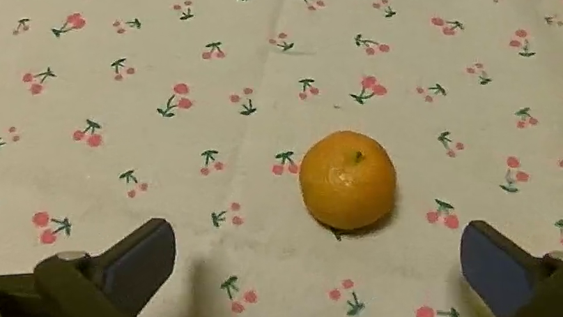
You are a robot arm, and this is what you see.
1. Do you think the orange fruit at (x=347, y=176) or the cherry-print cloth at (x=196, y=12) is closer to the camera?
The orange fruit
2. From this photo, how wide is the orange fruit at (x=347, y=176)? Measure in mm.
35 millimeters
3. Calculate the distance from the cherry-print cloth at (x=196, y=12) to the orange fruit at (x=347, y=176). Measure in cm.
12.7 centimeters
